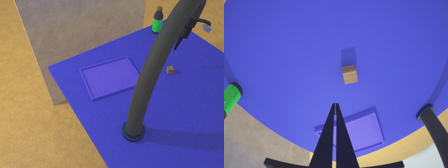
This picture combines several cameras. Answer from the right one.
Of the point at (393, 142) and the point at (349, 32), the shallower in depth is the point at (349, 32).
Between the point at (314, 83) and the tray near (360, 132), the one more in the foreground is the point at (314, 83).
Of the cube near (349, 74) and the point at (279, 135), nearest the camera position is the cube near (349, 74).
